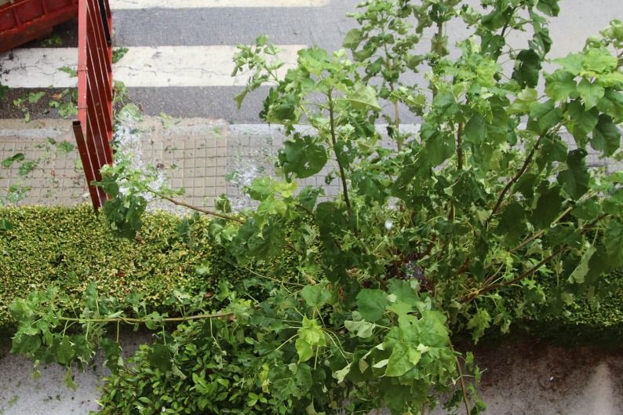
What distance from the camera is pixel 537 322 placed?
7185 millimetres

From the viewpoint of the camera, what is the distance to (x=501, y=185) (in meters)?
5.74

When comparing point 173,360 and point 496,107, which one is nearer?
point 496,107

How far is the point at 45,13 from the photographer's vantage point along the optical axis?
8347 mm

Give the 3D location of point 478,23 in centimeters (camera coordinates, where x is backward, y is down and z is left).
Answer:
(-542, -111, -100)

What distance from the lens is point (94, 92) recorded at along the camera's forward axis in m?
7.06

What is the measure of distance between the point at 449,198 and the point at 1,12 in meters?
4.93

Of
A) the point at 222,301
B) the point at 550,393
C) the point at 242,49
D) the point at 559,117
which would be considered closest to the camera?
the point at 559,117

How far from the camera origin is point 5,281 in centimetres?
681

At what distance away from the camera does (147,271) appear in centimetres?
690

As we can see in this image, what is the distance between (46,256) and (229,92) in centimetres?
272

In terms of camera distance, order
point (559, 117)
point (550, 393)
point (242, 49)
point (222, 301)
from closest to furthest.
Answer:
point (559, 117) < point (242, 49) < point (222, 301) < point (550, 393)

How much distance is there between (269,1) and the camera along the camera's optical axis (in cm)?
923

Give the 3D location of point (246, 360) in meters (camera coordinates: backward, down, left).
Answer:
(-5.44, 0.92, 0.40)

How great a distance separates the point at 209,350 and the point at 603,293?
2601 mm

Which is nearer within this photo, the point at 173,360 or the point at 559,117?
the point at 559,117

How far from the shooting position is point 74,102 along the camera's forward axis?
8.52 meters

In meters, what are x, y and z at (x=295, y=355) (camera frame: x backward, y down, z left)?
(-4.96, 0.80, 0.10)

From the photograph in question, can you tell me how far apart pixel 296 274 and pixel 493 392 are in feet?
7.52

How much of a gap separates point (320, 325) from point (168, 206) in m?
3.69

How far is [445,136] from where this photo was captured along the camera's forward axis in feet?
14.5

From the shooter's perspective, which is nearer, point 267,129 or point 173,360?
point 173,360

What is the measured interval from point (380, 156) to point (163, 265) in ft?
7.08
